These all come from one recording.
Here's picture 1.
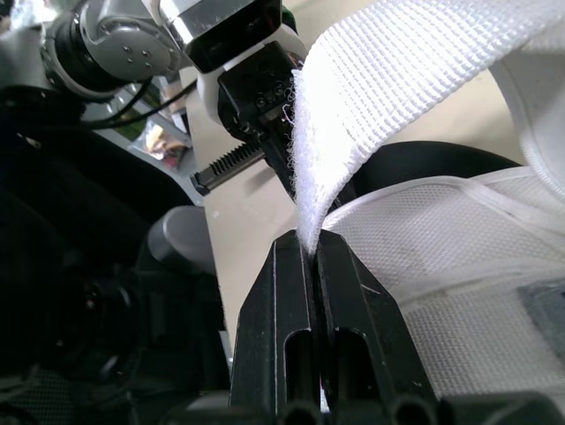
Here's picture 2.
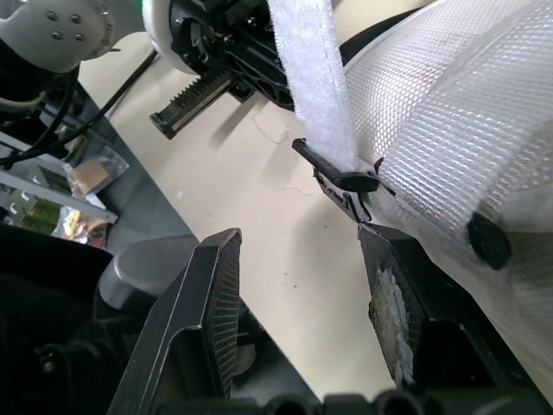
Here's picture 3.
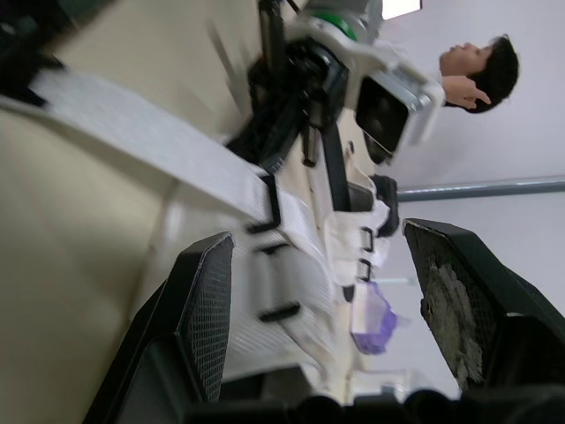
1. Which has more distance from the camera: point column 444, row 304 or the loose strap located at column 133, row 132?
The loose strap located at column 133, row 132, I'd say.
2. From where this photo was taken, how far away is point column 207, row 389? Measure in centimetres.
7.3 centimetres or so.
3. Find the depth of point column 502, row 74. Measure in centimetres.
86.8 centimetres or so.
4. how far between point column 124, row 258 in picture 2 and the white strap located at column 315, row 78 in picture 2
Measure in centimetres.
Best guess: 34.4 centimetres.
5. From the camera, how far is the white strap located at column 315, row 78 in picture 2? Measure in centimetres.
Around 8.7 centimetres.
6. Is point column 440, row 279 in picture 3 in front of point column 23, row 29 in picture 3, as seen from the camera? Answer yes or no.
Yes
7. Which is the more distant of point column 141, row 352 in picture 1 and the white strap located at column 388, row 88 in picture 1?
Point column 141, row 352 in picture 1 is more distant.
